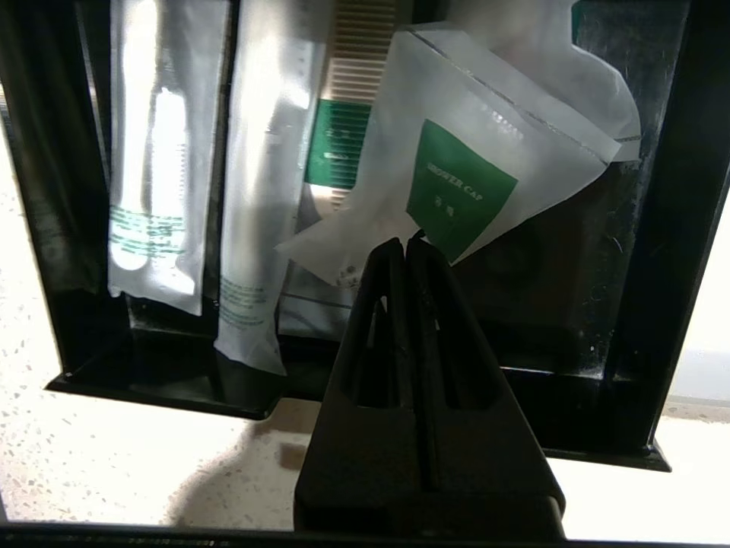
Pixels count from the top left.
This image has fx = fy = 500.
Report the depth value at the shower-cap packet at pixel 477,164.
It's 142 millimetres away.
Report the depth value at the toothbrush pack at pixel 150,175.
It's 172 millimetres away.
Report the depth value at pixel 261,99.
It's 154 millimetres away.
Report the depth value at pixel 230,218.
It's 168 millimetres away.
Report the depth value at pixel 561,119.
It's 135 millimetres away.
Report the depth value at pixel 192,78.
It's 164 millimetres away.
